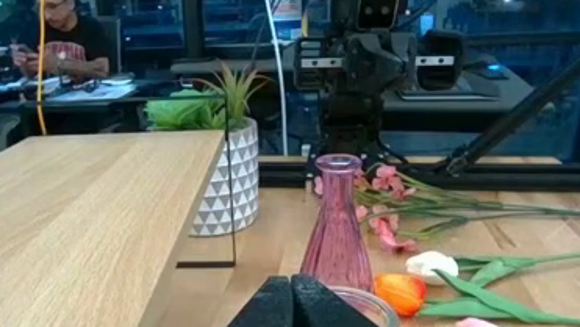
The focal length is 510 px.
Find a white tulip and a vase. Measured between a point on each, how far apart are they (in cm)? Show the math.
White tulip: pixel (429, 262), depth ~ 46.7 cm
Vase: pixel (335, 263), depth ~ 40.7 cm
Difference across the image ~ 9.9 cm
Depth difference = 46.7 - 40.7 = 6.0 cm
Straight-line distance = sqrt(difference across the image**2 + depth difference**2) = sqrt(9.9**2 + 6.0**2) = 11.6 cm
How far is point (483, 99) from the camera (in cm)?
100.0
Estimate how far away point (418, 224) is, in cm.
62.5
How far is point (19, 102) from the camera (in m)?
2.197
